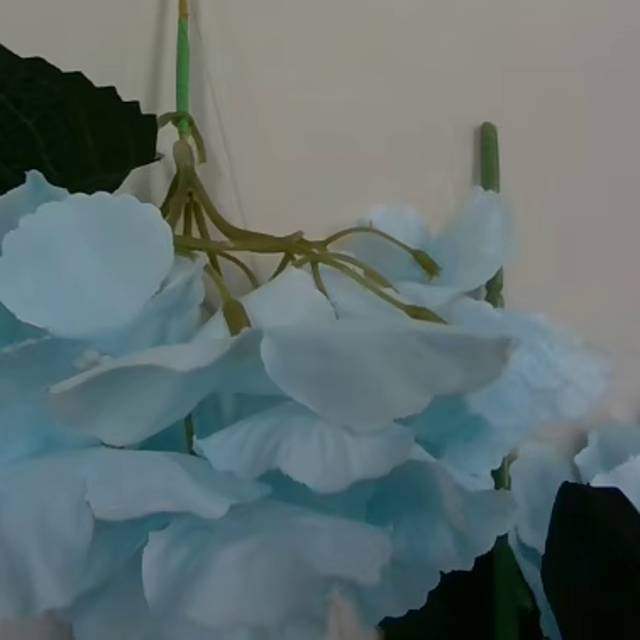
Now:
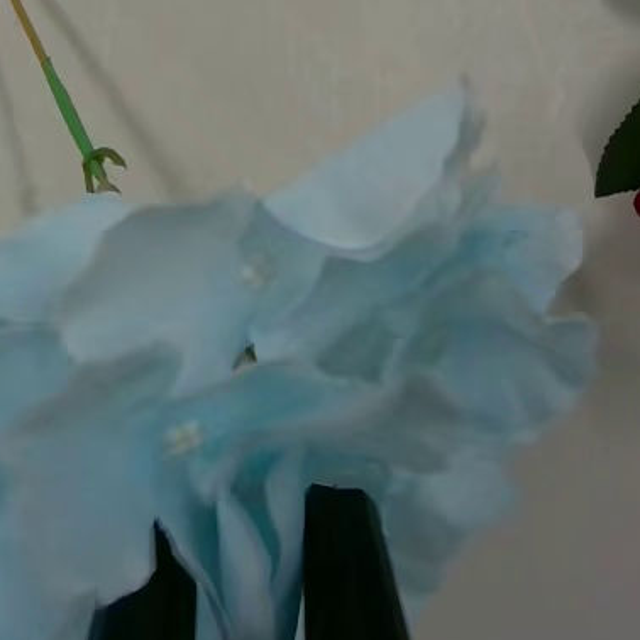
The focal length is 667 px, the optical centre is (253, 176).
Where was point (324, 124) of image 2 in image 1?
out of view
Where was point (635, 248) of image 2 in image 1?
out of view
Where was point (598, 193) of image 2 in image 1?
out of view
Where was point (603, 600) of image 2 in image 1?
out of view
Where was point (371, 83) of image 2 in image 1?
out of view
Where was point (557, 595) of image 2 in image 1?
out of view
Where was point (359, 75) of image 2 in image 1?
out of view
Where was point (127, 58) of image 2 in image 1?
out of view
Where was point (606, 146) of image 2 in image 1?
out of view
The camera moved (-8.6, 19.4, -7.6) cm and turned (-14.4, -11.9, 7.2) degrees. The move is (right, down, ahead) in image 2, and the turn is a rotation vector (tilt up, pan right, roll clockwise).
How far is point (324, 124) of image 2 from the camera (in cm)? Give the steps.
In image 1: out of view, so can't triangulate
Depth by eye ≈ 22.3 cm
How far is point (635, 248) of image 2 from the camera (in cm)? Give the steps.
In image 1: out of view, so can't triangulate
Depth by eye ≈ 22.2 cm
